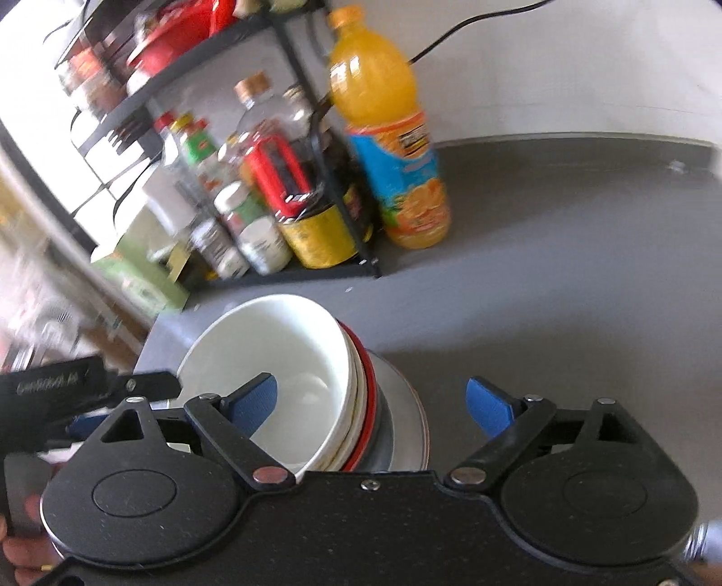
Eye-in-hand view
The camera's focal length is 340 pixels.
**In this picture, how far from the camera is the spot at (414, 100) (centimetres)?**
27.0

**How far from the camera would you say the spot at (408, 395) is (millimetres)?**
256

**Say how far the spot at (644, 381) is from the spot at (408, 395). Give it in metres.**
0.224

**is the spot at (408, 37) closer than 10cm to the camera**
no

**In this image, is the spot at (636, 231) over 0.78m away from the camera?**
no

